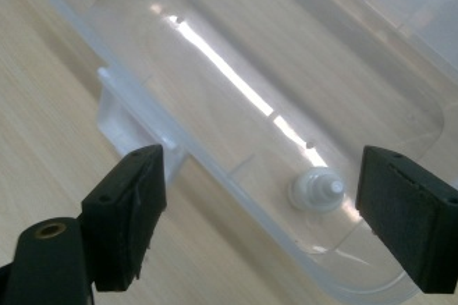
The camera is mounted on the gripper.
Find the distance between the small white knob at x=315, y=190 and the camera.
A: 0.596 m
B: 0.385 m
C: 0.160 m
D: 0.248 m
D: 0.248 m
Ignore everything else; how wide is the small white knob at x=315, y=190?
A: 0.029 m
B: 0.044 m
C: 0.068 m
B: 0.044 m
